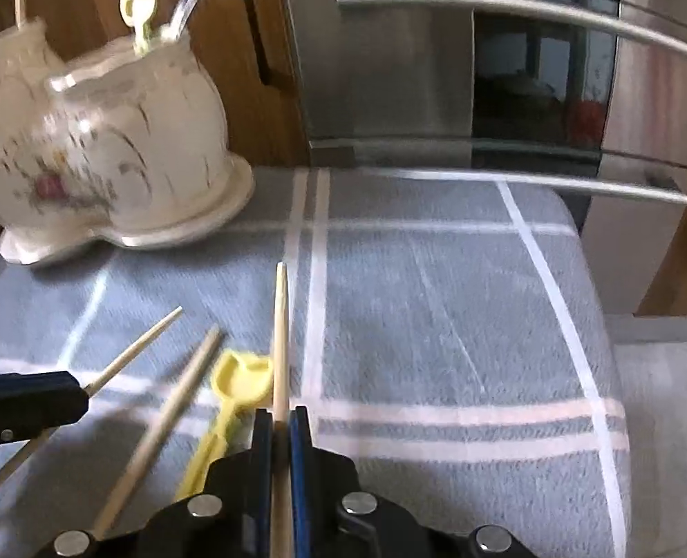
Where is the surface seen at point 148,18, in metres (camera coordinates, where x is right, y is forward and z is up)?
(-0.103, 0.192, 0.154)

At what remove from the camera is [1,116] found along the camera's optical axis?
0.509 ft

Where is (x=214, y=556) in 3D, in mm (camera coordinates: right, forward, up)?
(-22, 62, -50)

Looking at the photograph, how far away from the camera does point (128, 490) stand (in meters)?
0.131

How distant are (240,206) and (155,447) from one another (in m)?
0.136

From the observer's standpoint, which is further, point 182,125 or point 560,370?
point 182,125

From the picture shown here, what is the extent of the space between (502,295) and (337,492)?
142 millimetres

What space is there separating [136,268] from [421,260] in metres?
0.160

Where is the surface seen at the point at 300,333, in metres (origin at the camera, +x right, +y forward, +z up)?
(-0.019, 0.186, -0.024)

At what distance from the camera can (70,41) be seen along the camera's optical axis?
0.388 metres

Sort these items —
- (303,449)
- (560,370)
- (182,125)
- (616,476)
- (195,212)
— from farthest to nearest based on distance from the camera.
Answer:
1. (195,212)
2. (182,125)
3. (560,370)
4. (616,476)
5. (303,449)

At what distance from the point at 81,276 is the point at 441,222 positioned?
217 mm

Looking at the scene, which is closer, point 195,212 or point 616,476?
point 616,476

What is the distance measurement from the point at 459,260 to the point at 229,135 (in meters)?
0.386

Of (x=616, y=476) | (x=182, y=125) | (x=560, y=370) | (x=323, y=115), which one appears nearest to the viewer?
(x=616, y=476)

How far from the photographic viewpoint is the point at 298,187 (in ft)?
0.891

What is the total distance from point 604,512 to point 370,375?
0.110m

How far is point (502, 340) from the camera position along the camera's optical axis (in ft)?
0.577

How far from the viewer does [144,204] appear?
19.7cm

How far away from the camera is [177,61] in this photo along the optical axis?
0.175 meters

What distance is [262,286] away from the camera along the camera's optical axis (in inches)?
8.23

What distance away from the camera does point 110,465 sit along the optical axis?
0.455ft

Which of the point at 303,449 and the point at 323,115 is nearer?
the point at 303,449
